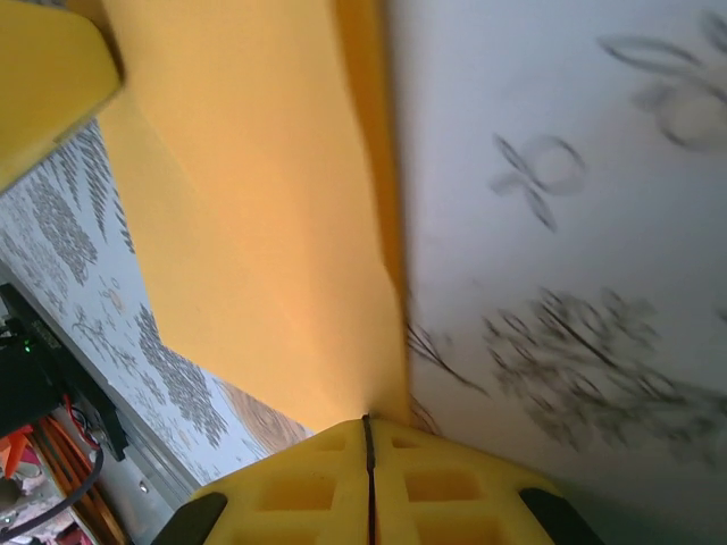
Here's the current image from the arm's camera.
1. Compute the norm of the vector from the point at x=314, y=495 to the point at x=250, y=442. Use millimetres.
Roughly 88 millimetres
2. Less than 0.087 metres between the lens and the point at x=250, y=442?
No
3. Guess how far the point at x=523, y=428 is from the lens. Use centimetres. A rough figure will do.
Roughly 7 centimetres
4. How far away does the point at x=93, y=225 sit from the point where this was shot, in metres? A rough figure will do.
Roughly 0.16 metres
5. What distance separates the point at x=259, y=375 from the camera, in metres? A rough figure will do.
Roughly 0.12 metres
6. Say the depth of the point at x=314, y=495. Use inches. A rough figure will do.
Roughly 3 inches
